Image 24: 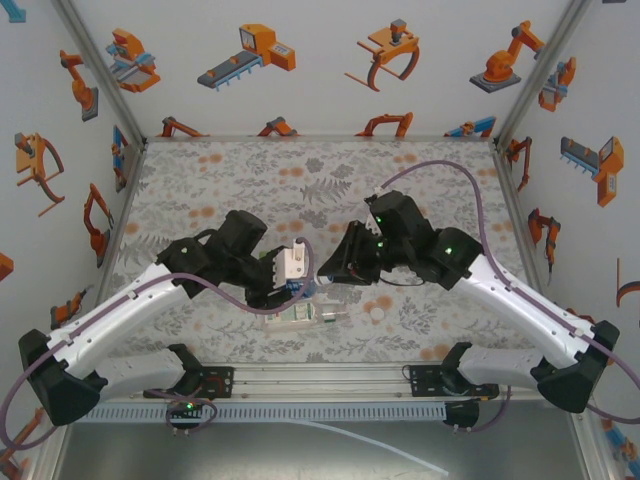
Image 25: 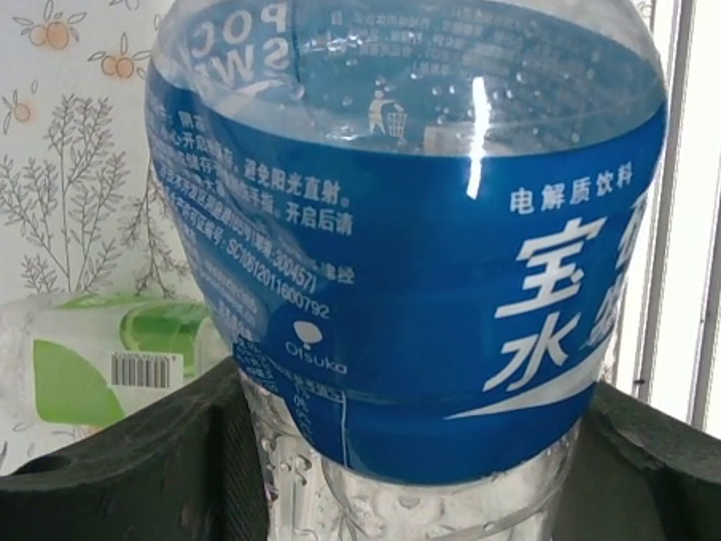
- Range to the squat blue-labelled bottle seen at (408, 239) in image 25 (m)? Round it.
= 0.06
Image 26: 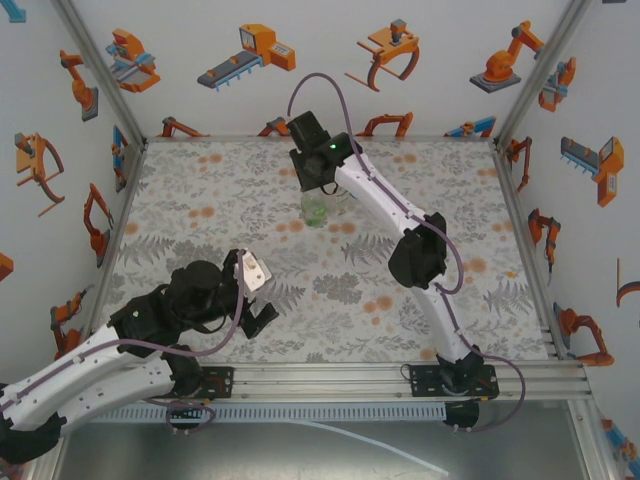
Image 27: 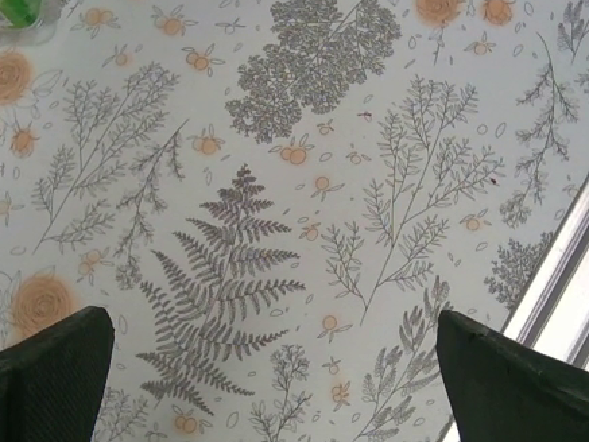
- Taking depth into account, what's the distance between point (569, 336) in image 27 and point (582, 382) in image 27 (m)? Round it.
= 0.25
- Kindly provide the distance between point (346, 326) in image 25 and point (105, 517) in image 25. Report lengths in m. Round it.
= 0.03
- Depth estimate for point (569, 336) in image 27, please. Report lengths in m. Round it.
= 0.31
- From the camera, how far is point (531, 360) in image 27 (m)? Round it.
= 0.10
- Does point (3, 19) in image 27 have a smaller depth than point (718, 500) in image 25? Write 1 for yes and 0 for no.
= 0
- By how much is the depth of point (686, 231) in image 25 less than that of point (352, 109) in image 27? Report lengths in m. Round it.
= 0.06
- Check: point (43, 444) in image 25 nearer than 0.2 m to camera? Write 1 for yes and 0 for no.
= 0
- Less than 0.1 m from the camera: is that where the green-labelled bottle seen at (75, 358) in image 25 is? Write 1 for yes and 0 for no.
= 0
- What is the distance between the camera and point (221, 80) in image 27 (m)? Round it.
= 0.36
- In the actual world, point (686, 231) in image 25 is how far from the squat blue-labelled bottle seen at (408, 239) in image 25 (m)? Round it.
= 0.29
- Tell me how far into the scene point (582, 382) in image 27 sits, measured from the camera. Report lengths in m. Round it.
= 0.09
